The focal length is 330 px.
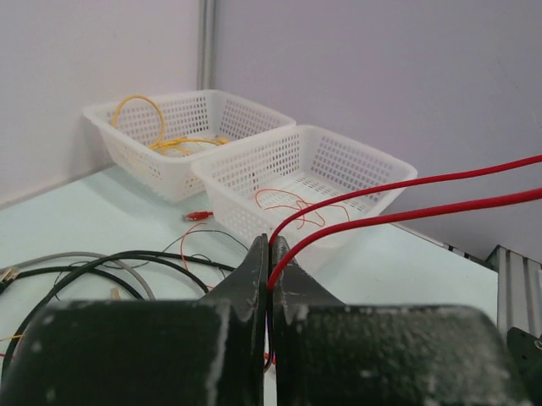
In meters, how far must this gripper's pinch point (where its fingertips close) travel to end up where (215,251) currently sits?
0.366

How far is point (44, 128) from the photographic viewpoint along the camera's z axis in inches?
21.11

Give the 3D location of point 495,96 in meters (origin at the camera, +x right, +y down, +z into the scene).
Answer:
(0.358, -0.177, 0.529)

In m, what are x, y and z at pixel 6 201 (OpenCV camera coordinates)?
(-0.426, -0.006, 0.522)

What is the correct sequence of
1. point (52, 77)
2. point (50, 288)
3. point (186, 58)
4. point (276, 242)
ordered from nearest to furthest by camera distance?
point (276, 242), point (50, 288), point (52, 77), point (186, 58)

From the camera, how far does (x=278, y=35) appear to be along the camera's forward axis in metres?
0.676

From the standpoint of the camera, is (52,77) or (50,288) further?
(52,77)

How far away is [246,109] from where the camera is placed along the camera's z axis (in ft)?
2.537

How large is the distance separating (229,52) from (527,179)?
64.3 centimetres

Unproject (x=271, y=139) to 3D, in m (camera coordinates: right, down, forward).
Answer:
(-0.005, -0.124, 0.630)

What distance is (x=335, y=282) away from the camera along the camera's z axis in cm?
49.2

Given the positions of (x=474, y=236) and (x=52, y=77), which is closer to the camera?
(x=52, y=77)

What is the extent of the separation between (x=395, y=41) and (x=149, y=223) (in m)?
0.519

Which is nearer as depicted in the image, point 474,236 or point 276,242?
point 276,242

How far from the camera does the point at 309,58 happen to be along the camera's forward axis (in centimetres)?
66.3

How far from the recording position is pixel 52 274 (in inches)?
16.57

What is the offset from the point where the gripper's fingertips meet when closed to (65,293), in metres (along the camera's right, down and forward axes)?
(-0.253, 0.091, 0.251)

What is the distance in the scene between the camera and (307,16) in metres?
0.629

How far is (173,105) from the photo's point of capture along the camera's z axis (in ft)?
2.378

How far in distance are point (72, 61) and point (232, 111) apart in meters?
0.349

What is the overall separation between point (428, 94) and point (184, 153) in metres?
0.491

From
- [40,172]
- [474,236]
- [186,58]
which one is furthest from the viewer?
[186,58]

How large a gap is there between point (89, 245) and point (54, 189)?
6.37 inches

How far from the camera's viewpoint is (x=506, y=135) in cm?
54.4

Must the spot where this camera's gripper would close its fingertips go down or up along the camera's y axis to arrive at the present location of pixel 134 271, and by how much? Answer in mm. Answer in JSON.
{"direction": "down", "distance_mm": 69}

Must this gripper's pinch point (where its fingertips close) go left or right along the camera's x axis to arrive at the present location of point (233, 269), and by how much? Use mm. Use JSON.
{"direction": "left", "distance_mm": 56}

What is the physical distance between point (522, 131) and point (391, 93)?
0.719 ft
